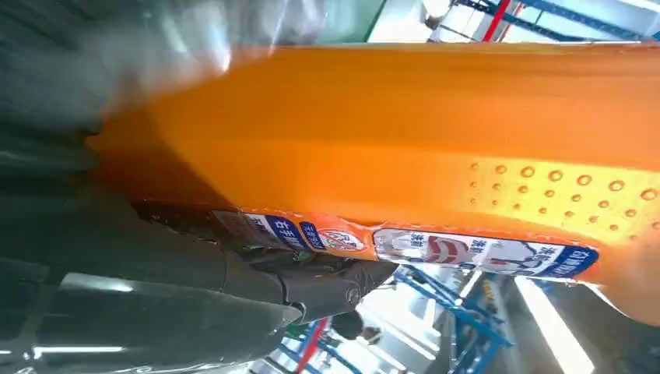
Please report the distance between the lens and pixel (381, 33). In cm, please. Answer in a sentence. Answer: Pixel (381, 33) lies at roughly 77.8 centimeters from the camera.
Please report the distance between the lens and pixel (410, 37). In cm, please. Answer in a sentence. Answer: Pixel (410, 37) lies at roughly 104.5 centimeters from the camera.
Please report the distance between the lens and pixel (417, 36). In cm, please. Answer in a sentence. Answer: Pixel (417, 36) lies at roughly 111.4 centimeters from the camera.
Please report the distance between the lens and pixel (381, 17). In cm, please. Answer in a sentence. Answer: Pixel (381, 17) lies at roughly 73.4 centimeters from the camera.
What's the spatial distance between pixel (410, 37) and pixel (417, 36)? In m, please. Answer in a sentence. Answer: In the real scene, pixel (410, 37) and pixel (417, 36) are separated by 0.089 meters, point to point.
